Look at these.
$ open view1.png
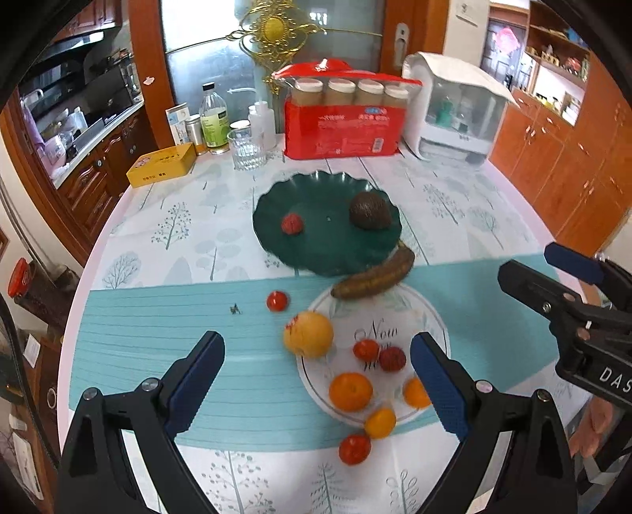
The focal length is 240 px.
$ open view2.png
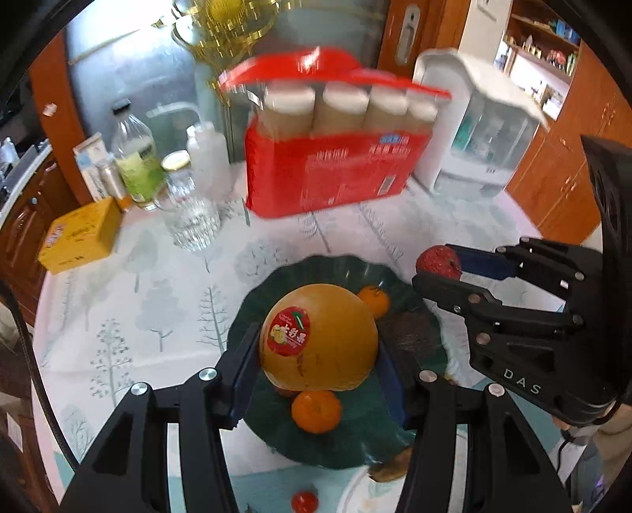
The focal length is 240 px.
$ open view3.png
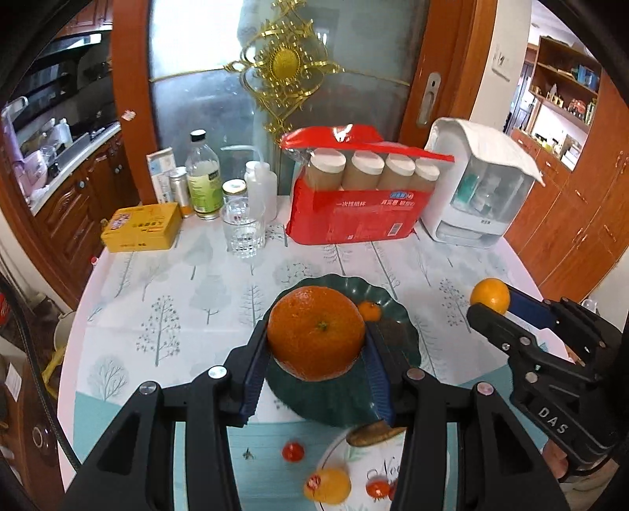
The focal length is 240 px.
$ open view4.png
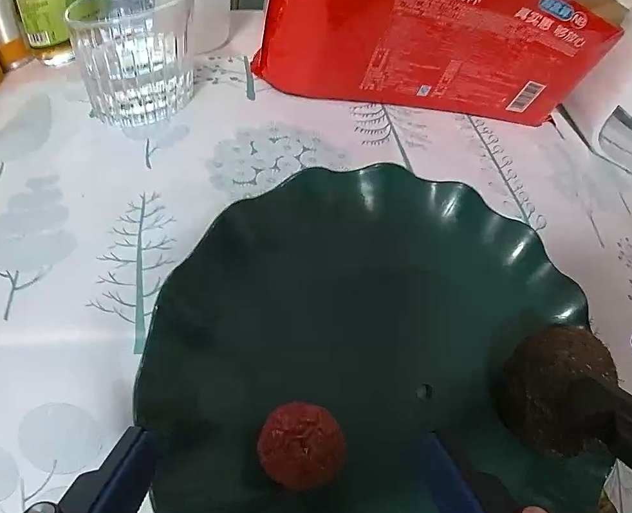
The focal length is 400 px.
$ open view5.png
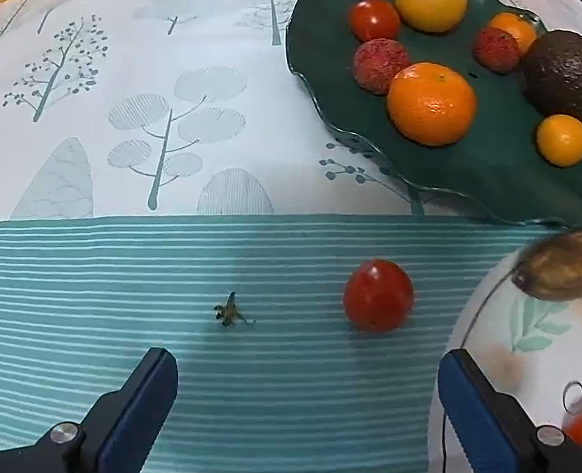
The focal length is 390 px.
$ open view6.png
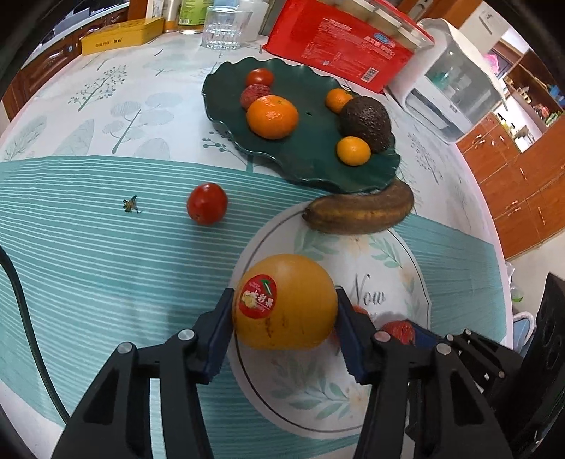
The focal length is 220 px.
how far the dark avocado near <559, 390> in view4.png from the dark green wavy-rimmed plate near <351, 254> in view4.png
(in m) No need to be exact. 0.12
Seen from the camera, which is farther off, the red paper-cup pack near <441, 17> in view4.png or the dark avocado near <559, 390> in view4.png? red paper-cup pack
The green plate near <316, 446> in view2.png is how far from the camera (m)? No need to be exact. 0.19
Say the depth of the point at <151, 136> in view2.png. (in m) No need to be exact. 0.28
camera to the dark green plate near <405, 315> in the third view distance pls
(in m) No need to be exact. 0.37
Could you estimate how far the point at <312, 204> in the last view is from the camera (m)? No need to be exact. 0.16
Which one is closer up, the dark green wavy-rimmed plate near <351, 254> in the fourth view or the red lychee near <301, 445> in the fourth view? red lychee
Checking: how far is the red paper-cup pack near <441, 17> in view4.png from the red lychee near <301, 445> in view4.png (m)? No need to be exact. 0.26
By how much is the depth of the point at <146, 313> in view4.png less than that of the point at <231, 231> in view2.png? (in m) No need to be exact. 0.17
